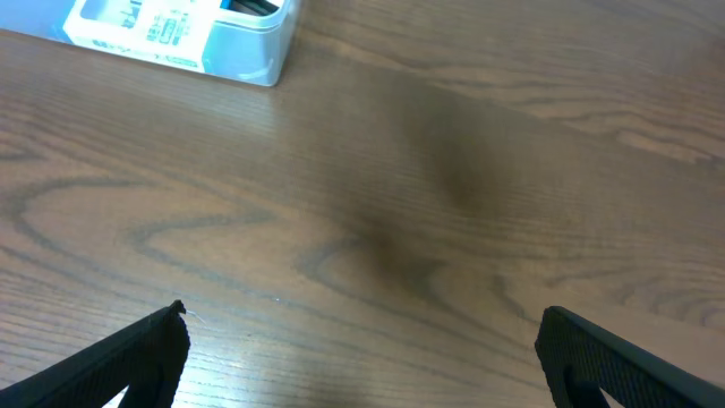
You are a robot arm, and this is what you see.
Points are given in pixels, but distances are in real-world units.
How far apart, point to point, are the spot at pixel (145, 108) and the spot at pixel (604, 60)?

51.0 cm

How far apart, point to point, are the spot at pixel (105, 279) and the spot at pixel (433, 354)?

26.9 cm

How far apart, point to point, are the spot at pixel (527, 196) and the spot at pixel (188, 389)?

34.2 cm

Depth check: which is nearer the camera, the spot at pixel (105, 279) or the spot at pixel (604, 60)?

the spot at pixel (105, 279)

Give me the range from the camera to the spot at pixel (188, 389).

27.1 cm

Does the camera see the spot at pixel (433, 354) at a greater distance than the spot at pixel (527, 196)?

no

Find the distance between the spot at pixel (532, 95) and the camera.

40.7 cm

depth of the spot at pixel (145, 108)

33.1 cm

